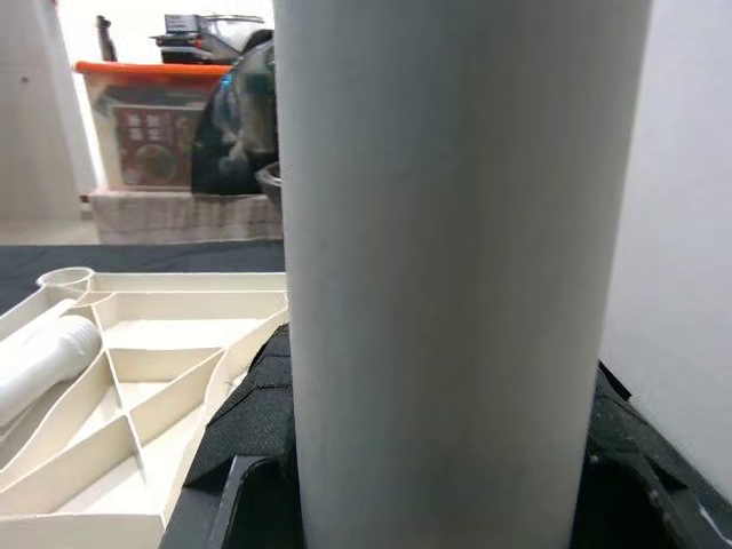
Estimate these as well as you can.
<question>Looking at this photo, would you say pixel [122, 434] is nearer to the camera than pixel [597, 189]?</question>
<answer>no</answer>
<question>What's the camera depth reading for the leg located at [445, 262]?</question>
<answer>Roughly 5.0cm from the viewpoint.</answer>
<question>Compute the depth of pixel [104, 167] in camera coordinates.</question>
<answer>Somewhere near 99.1cm.</answer>
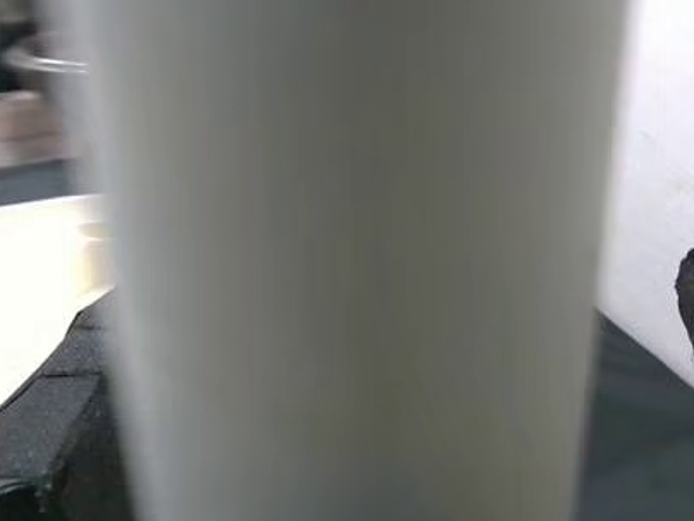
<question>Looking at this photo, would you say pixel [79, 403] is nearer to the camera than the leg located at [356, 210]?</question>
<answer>no</answer>
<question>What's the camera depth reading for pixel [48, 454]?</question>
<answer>Roughly 6.4cm from the viewpoint.</answer>
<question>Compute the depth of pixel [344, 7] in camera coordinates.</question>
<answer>Somewhere near 3.6cm.</answer>
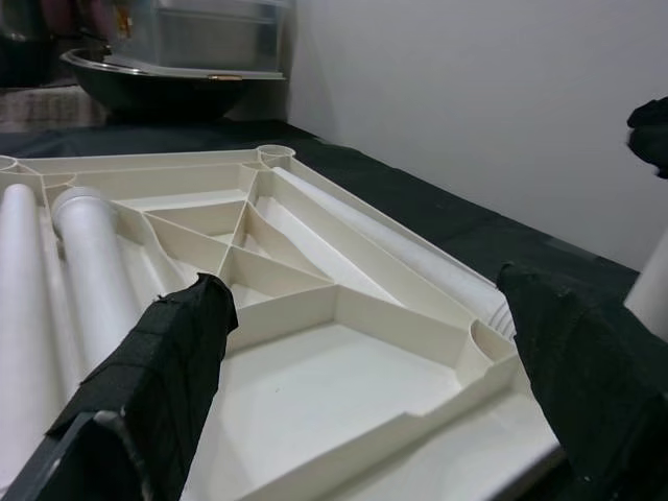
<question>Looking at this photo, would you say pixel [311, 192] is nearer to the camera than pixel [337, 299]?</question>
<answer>no</answer>
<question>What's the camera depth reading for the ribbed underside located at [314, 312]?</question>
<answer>Roughly 26.8cm from the viewpoint.</answer>
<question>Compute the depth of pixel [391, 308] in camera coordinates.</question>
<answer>Somewhere near 26.5cm.</answer>
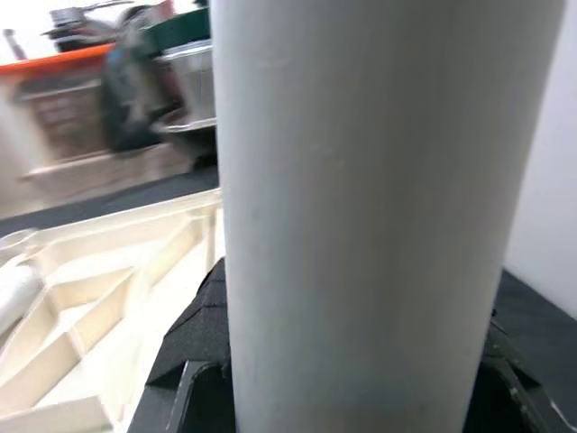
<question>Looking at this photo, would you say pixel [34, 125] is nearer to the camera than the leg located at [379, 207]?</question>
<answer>no</answer>
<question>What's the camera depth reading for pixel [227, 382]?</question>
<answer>Roughly 6.2cm from the viewpoint.</answer>
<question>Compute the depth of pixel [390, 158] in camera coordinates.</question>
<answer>Somewhere near 4.2cm.</answer>
